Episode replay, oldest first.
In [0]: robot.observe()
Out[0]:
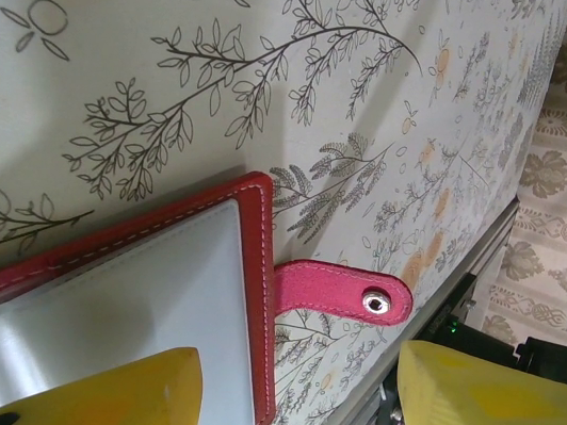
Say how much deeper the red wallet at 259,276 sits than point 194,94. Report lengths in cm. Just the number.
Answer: 2.9
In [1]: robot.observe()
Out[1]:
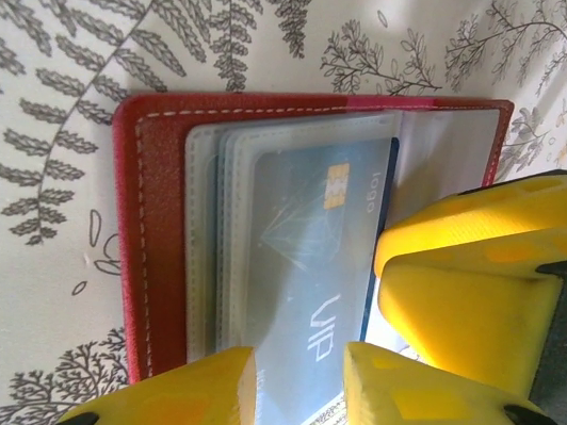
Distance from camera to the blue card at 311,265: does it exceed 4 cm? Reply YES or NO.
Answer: YES.
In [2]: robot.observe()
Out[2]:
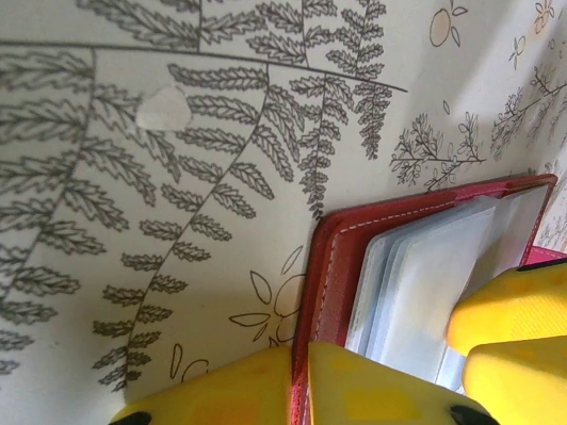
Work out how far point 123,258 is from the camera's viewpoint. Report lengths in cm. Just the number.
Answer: 5.7
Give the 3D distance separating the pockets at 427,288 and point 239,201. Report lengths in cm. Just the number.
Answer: 7.3
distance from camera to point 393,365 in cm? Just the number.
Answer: 12.2
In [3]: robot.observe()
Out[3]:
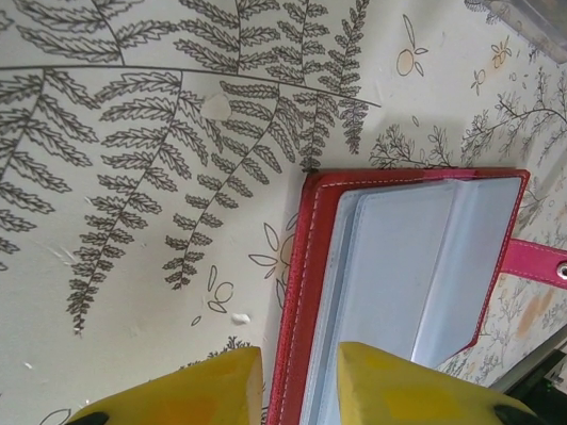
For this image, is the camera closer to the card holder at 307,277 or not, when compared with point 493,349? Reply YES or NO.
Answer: YES.
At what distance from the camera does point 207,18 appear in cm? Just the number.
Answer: 8.3
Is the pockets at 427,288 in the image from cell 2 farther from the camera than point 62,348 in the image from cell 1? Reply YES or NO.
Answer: YES.
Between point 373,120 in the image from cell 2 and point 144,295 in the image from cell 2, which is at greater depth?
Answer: point 373,120 in the image from cell 2
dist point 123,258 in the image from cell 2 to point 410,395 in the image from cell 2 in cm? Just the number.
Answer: 4.9
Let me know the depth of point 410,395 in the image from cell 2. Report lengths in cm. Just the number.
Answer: 6.6
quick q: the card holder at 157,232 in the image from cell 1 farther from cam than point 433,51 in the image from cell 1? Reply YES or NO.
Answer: NO.
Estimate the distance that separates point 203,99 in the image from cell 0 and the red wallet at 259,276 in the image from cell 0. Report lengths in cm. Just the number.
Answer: 5.4
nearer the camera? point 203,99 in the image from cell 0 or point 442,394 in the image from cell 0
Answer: point 442,394 in the image from cell 0
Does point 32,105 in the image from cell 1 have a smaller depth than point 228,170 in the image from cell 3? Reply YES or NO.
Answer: YES.
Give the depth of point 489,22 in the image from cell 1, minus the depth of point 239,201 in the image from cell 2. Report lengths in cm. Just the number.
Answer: 7.9
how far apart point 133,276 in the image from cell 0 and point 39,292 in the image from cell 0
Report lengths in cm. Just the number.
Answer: 1.8
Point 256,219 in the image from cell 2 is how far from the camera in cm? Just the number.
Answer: 7.2
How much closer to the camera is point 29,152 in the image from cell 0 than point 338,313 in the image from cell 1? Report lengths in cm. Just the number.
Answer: 5.1
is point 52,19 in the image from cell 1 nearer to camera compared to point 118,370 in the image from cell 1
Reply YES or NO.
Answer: YES.
